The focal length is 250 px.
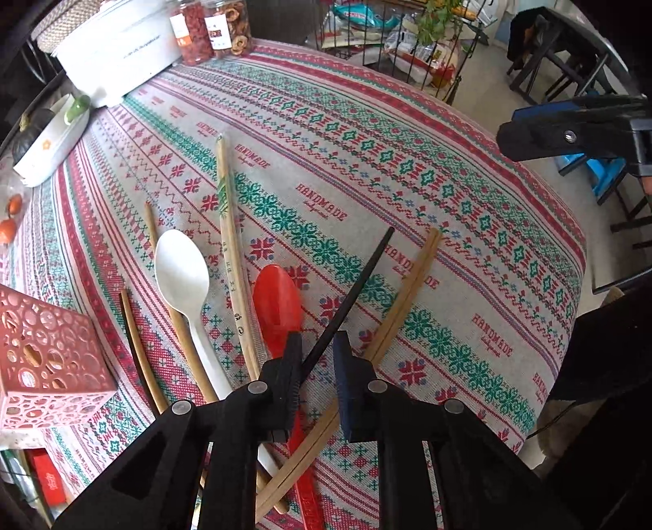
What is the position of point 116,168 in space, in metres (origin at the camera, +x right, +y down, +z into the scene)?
(-0.214, -0.114, 0.182)

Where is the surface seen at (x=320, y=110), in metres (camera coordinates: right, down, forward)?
(0.001, -0.149, 0.191)

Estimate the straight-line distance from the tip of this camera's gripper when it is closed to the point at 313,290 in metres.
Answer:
0.029

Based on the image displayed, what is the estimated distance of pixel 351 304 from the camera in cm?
13.8

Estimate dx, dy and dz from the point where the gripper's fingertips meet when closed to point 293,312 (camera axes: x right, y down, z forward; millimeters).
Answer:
(-13, -14, 3)

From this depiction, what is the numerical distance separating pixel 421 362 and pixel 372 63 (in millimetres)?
504

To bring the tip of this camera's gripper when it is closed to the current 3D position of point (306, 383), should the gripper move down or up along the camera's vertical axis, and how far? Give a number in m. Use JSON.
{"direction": "down", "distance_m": 0.023}

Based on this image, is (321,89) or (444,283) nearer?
(444,283)

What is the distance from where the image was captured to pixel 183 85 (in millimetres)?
222

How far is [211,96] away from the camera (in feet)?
0.687

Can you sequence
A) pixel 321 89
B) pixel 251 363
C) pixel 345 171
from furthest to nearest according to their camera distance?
1. pixel 321 89
2. pixel 345 171
3. pixel 251 363

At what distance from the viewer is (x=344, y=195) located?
0.161m

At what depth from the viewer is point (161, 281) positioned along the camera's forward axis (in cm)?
13.4

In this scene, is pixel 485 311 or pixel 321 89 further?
pixel 321 89

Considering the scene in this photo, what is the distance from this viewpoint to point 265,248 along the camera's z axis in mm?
151

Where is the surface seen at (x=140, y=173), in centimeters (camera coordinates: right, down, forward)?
(-16.8, -9.6, 17.7)

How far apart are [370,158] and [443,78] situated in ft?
1.101

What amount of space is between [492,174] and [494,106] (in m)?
1.269

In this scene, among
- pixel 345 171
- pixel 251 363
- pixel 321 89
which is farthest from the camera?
pixel 321 89

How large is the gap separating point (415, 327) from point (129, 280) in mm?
196

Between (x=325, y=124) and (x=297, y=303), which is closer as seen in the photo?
(x=297, y=303)

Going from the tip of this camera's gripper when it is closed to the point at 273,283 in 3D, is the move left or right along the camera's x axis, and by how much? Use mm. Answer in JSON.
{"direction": "left", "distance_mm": 25}

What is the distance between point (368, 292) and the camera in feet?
0.462

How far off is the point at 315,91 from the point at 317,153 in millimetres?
96

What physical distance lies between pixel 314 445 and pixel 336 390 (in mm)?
34

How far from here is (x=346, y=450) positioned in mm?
112

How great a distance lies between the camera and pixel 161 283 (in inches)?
5.27
